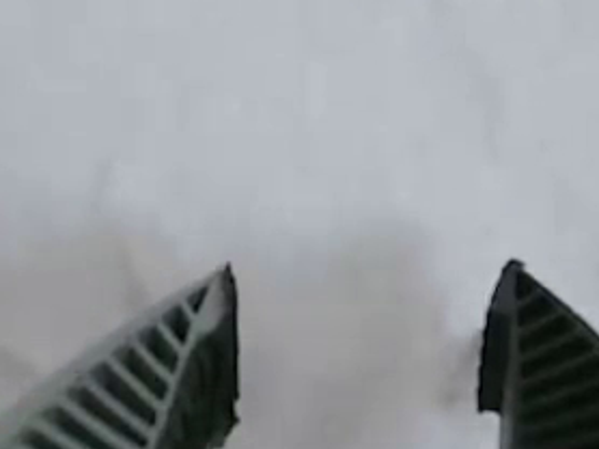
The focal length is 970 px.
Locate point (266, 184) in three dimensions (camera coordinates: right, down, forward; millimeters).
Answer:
(-5, -6, 141)

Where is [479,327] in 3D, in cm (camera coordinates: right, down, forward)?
(2.5, 1.4, 13.7)

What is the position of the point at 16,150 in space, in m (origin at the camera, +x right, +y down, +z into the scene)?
(-0.042, -0.011, 0.145)

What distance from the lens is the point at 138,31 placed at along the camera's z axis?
14.4cm

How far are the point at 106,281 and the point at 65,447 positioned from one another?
0.048m

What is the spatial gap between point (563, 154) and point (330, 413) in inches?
1.91

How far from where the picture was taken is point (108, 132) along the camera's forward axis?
0.144m

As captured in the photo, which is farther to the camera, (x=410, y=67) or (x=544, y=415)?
(x=410, y=67)

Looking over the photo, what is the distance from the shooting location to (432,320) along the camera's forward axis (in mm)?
137

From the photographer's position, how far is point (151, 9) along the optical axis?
14.4cm

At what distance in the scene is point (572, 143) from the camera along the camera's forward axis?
0.137 m

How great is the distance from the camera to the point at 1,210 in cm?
14.5

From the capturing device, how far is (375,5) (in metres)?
0.141

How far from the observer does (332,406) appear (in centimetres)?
13.8

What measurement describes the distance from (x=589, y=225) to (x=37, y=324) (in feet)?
0.261

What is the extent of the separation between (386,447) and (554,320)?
0.116 feet

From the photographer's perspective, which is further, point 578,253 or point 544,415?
point 578,253

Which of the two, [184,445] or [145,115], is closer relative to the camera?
[184,445]

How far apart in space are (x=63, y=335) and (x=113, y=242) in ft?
0.049

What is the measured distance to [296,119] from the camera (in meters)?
0.141

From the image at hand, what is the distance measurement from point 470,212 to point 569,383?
38 millimetres
